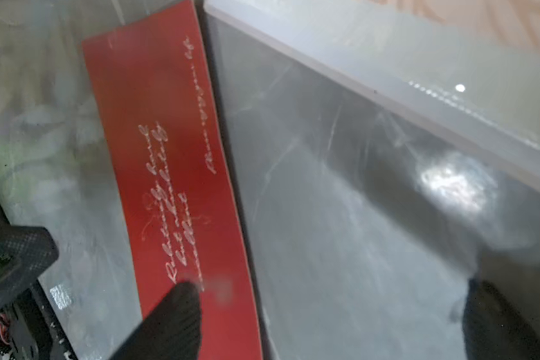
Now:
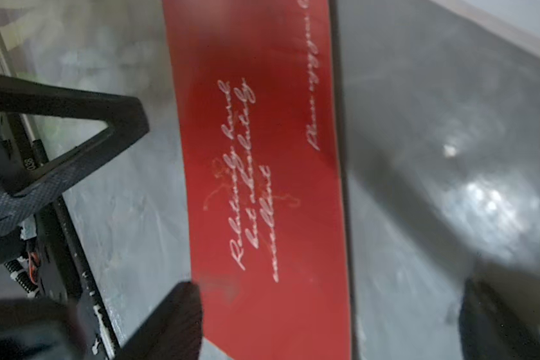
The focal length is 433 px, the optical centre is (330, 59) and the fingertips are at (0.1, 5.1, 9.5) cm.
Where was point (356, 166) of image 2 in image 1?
[244, 182]
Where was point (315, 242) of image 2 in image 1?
[226, 251]
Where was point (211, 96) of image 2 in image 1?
[135, 140]
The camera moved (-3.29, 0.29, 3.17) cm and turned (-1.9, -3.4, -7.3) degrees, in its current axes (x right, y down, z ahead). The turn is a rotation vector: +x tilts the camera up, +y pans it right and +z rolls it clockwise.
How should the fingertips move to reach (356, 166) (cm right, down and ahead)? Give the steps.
Same point in image 1: (244, 182)
Lens distortion: small
Corrected for the turn = (244, 182) rotated by (1.9, 3.4, 7.3) degrees = (257, 155)
Disparity in x = 257 - 356 = -99 px
Pixels from centre = 257 - 330 = -73 px
Depth = (focal length · move right - pixels from centre · move ahead) / disparity = (433 · (-3.29) - (-73) · 3.17) / (-99) = (-1424.57 - (-231.41)) / (-99) = -1193.16 / (-99) = 12.1 cm
Right of the camera ≈ 0.7 cm
Down from the camera ≈ 2.8 cm
From the fingertips = (right, down, depth) - fingertips = (0.7, 2.8, 12.1) - (0.1, 5.1, 9.5) = (0.6, -2.3, 2.6) cm
Between the fingers? no
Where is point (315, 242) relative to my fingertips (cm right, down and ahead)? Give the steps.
Same point in image 1: (226, 251)
Lens distortion: small
Corrected for the turn = (226, 251) rotated by (1.9, 3.4, 7.3) degrees = (232, 219)
Disparity in x = 232 - 315 = -83 px
Pixels from centre = 232 - 330 = -98 px
Depth = (focal length · move right - pixels from centre · move ahead) / disparity = (433 · (-3.29) - (-98) · 3.17) / (-83) = (-1424.57 - (-310.66)) / (-83) = -1113.91 / (-83) = 13.4 cm
Right of the camera ≈ -0.4 cm
Down from the camera ≈ 5.3 cm
From the fingertips = (right, down, depth) - fingertips = (-0.4, 5.3, 13.4) - (0.1, 5.1, 9.5) = (-0.5, 0.2, 3.9) cm
Between the fingers? no
